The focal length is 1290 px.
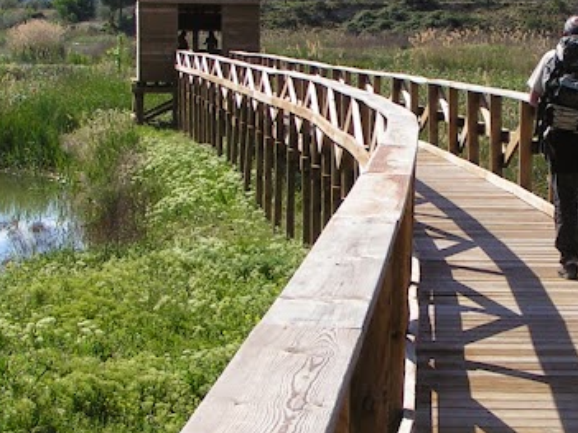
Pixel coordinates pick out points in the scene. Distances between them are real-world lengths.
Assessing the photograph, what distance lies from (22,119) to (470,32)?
21.8m

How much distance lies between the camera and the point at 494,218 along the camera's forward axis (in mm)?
9841

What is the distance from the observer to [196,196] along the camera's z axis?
17.4m

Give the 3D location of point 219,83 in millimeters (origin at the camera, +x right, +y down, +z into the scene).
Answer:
(-1085, -2109, 20524)

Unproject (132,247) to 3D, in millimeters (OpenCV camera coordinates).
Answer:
(-1695, 336, 14371)

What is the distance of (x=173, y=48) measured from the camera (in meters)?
29.5

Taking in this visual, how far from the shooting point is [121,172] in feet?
67.4

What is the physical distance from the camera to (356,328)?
242 centimetres

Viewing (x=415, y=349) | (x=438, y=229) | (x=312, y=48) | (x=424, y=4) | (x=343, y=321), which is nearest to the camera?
(x=343, y=321)

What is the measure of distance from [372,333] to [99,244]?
1335cm

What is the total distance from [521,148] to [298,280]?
28.1 feet

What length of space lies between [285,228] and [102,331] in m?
5.80

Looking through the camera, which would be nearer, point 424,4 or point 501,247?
point 501,247

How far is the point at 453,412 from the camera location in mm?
5236

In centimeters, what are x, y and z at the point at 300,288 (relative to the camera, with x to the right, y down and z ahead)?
(3, 15, 274)

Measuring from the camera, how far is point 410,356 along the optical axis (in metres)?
5.56

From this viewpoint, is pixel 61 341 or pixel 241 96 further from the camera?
pixel 241 96

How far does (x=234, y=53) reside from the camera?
27665 millimetres

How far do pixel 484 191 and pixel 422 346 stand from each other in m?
5.29

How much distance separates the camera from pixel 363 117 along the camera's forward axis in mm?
10425

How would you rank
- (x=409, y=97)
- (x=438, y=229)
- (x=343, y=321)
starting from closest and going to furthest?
(x=343, y=321) < (x=438, y=229) < (x=409, y=97)

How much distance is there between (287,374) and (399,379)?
2811 mm

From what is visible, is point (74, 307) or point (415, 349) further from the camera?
point (74, 307)
